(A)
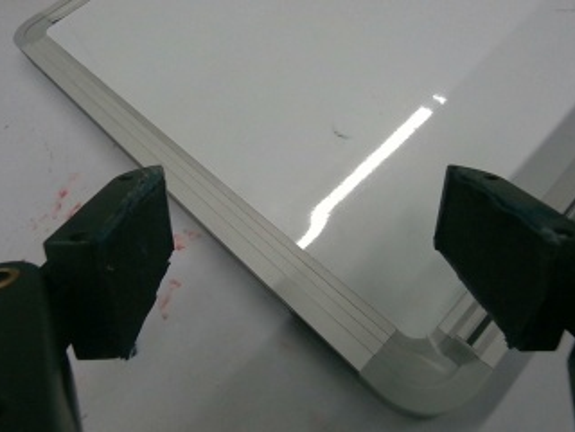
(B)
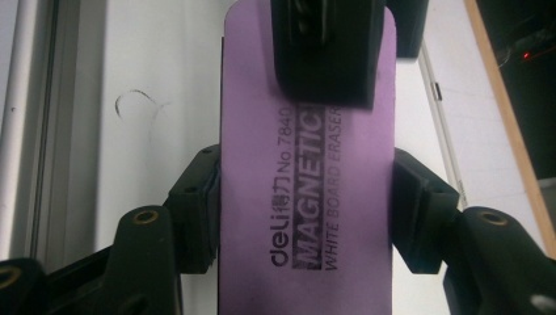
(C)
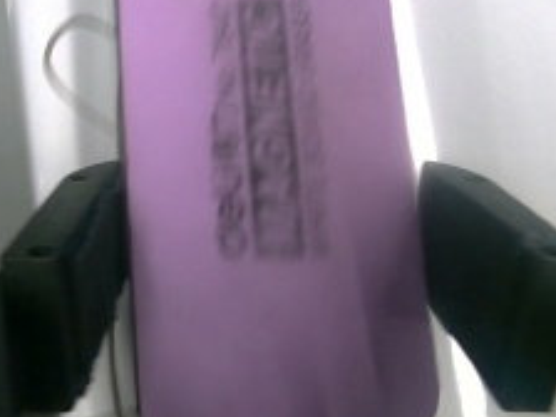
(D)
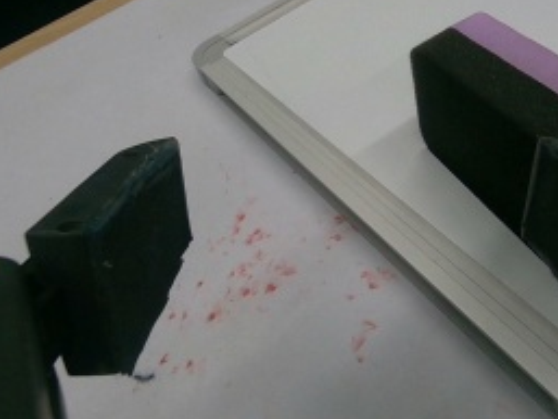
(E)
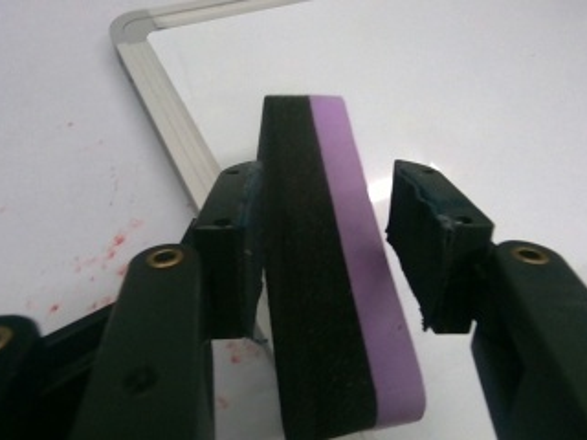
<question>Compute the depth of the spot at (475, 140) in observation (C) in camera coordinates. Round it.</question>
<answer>Looks like 0.13 metres.</answer>
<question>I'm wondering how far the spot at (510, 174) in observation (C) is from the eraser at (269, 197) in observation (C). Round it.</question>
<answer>Around 0.08 metres, point to point.</answer>
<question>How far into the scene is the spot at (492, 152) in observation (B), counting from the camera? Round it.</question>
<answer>Close to 0.32 metres.</answer>
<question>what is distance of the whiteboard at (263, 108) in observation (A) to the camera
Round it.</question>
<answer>Depth: 0.17 metres.</answer>
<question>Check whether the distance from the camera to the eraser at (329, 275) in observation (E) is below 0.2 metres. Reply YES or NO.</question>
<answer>YES.</answer>
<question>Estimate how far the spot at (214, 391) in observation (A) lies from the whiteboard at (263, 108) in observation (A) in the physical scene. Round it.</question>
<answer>approx 0.11 metres</answer>
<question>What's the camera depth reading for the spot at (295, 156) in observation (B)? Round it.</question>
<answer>Close to 0.08 metres.</answer>
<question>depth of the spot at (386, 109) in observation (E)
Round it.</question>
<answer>0.22 metres or so.</answer>
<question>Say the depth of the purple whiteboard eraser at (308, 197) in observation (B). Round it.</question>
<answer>About 0.08 metres.</answer>
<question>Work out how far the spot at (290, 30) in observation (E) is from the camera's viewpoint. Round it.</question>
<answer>Around 0.24 metres.</answer>
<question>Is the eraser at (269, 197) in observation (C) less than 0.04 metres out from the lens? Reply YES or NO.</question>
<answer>NO.</answer>
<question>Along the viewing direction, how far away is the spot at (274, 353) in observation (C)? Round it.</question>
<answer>Around 0.08 metres.</answer>
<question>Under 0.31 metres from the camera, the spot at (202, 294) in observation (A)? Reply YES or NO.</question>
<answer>YES.</answer>
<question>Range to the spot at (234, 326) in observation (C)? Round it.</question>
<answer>0.08 metres.</answer>
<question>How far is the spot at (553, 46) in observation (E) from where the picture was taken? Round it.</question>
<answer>The depth is 0.28 metres.</answer>
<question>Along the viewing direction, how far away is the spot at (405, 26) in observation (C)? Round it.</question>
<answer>Roughly 0.13 metres from the viewpoint.</answer>
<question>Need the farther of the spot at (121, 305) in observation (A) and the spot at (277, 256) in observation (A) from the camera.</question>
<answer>The spot at (277, 256) in observation (A), it's more distant.</answer>
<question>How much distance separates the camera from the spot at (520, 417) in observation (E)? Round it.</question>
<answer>It's about 0.06 metres away.</answer>
